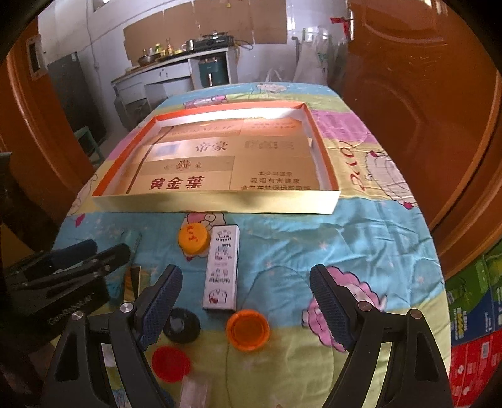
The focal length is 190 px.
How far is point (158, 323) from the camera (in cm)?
7.5
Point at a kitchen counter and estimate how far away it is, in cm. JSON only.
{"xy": [176, 67], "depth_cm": 120.3}
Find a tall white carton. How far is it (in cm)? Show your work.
Location: (221, 270)
Opposite edges: (206, 266), (237, 268)
Apparent size = sqrt((237 - 206)**2 + (268 - 266)**2) = 31 px
Actual size ~ 2.6 cm
Distance from the camera = focal length * actual size / apparent size = 190 * 2.6 / 31 = 15.9 cm
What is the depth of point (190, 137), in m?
0.294
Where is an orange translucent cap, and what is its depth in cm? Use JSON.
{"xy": [248, 330], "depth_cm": 12.3}
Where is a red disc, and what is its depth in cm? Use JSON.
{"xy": [171, 364], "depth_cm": 10.6}
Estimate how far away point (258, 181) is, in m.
0.221
